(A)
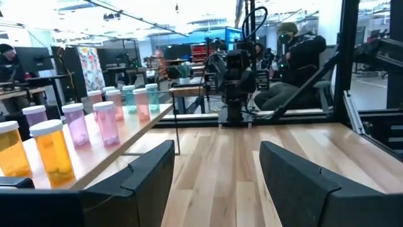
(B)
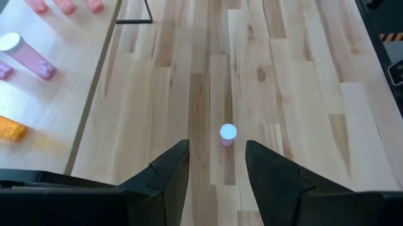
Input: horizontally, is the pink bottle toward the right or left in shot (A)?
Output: left
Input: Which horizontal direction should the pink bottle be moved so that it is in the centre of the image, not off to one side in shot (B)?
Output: right
